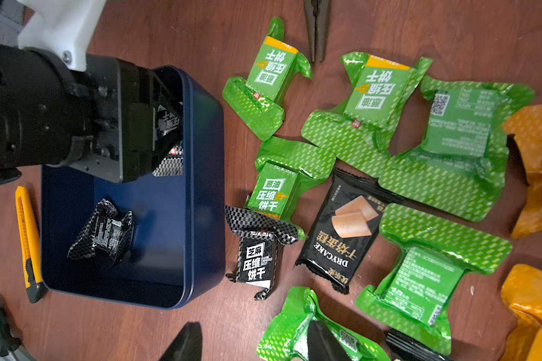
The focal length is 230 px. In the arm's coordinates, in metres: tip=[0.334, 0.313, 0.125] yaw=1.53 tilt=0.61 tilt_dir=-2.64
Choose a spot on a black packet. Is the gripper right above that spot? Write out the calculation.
Black packet: pixel (332, 255)
Where the gripper would land: (304, 275)
Gap right in the image ≈ 0.024 m
Gap up in the image ≈ 0.020 m
Image right, in the arm's axes = (cos(yaw), sin(yaw)) = (cos(1.53), sin(1.53)) = (0.041, 0.999)
Image up, in the arm's axes = (-sin(yaw), cos(yaw)) = (-0.999, 0.041)
Move = gap right × image right + gap up × image up = 0.024 × (0.041, 0.999) + 0.020 × (-0.999, 0.041) = (-0.019, 0.025) m
Target = tip + move = (0.334, 0.313) + (-0.019, 0.025) = (0.315, 0.338) m
Length of the move = √((-0.019)² + 0.025²) = 0.031 m
Lined up (within 0.02 m)? 0.031 ≥ 0.02, so no
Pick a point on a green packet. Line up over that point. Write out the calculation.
Green packet: pixel (445, 250)
Where the gripper would land: (304, 275)
Gap right in the image ≈ 0.096 m
Gap up in the image ≈ 0.027 m
Image right, in the arm's axes = (cos(yaw), sin(yaw)) = (cos(1.53), sin(1.53)) = (0.041, 0.999)
Image up, in the arm's axes = (-sin(yaw), cos(yaw)) = (-0.999, 0.041)
Move = gap right × image right + gap up × image up = 0.096 × (0.041, 0.999) + 0.027 × (-0.999, 0.041) = (-0.023, 0.097) m
Target = tip + move = (0.334, 0.313) + (-0.023, 0.097) = (0.311, 0.410) m
Length of the move = √((-0.023)² + 0.097²) = 0.100 m
Lined up to begin with (within 0.02 m)? 0.100 ≥ 0.02, so no
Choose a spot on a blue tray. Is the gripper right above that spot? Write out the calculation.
Blue tray: pixel (173, 267)
Where the gripper would land: (304, 275)
Gap right in the image ≈ -0.138 m
Gap up in the image ≈ -0.004 m
Image right, in the arm's axes = (cos(yaw), sin(yaw)) = (cos(1.53), sin(1.53)) = (0.041, 0.999)
Image up, in the arm's axes = (-sin(yaw), cos(yaw)) = (-0.999, 0.041)
Move = gap right × image right + gap up × image up = -0.138 × (0.041, 0.999) + (-0.004) × (-0.999, 0.041) = (-0.002, -0.138) m
Target = tip + move = (0.334, 0.313) + (-0.002, -0.138) = (0.332, 0.175) m
Length of the move = √((-0.002)² + (-0.138)²) = 0.138 m
Lined up (within 0.02 m)? 0.138 ≥ 0.02, so no
